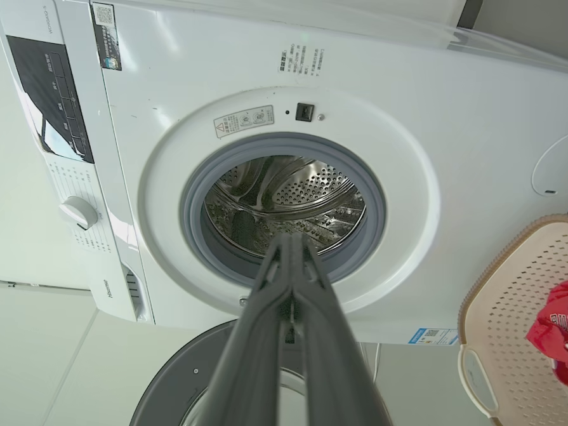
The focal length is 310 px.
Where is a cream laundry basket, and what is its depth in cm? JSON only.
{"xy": [527, 405], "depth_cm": 46.5}
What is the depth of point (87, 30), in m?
0.337
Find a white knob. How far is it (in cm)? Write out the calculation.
Location: (76, 208)
Opposite edges: (67, 198), (91, 226)
Apparent span = √((91 - 67)² + (226 - 198)²) = 37 px
Actual span ≈ 5.4 cm
Depth = focal length · actual span / apparent span = 310 · 5.4 / 37 = 45.2 cm
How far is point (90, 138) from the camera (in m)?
0.419
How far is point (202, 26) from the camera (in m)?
0.329
